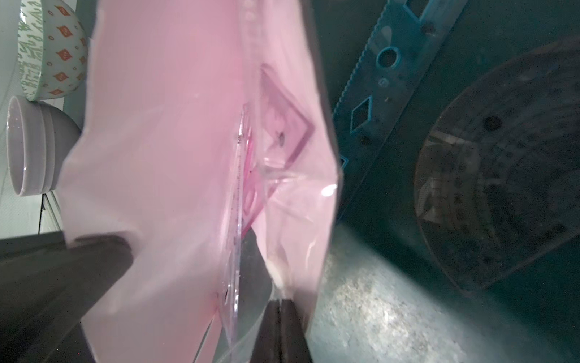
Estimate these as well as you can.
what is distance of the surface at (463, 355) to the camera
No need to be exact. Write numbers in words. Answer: One hundred ten millimetres
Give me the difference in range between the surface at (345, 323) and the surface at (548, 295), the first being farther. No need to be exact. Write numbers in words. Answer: Forty-one millimetres
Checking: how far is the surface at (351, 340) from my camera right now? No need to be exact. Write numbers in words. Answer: One hundred thirty-six millimetres
